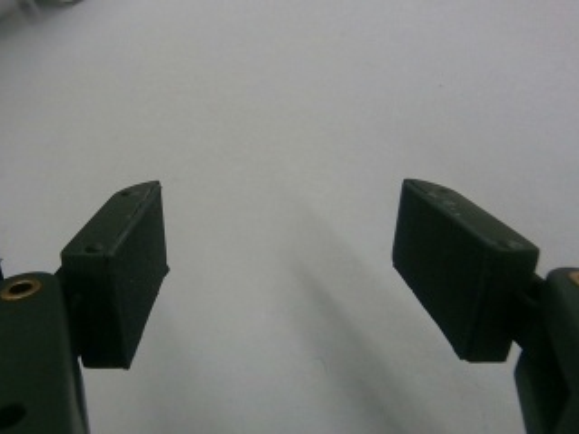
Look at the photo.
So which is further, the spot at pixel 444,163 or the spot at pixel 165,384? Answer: The spot at pixel 444,163.
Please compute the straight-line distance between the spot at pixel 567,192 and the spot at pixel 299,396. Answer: About 13.7 centimetres.
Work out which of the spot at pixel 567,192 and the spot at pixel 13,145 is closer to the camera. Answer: The spot at pixel 567,192.
